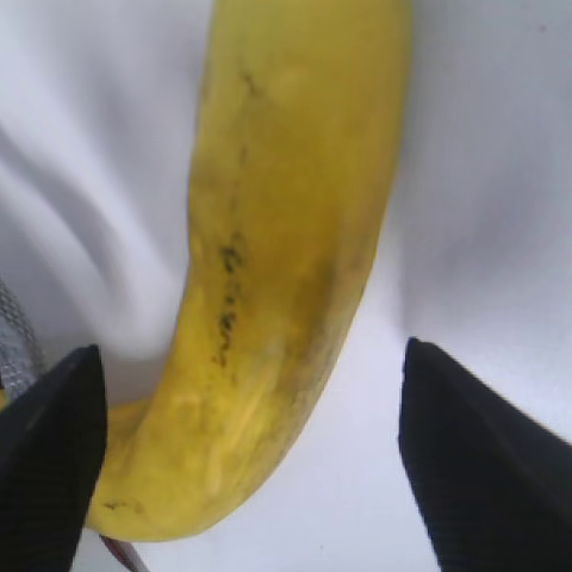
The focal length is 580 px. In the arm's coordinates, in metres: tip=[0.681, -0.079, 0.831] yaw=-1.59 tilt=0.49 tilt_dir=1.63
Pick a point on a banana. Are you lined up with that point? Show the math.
Banana: pixel (284, 238)
Where the gripper would land: (250, 387)
Error right in the image ~ 0.005 m
Error up in the image ~ 0.034 m
Image right, in the arm's axes = (cos(yaw), sin(yaw)) = (cos(-1.59), sin(-1.59)) = (-0.019, -1.000)
Image up, in the arm's axes = (-sin(yaw), cos(yaw)) = (1.000, -0.019)
Move = error right * image right + error up * image up = 0.005 * (-0.019, -1.000) + 0.034 * (1.000, -0.019) = (0.034, -0.006) m
Goal = tip + move = (0.681, -0.079) + (0.034, -0.006) = (0.715, -0.085) m
Distance to move = sqrt(0.034**2 + (-0.006)**2) = 0.035 m
Lined up (within 0.02 m)? 0.035 >= 0.02, so no
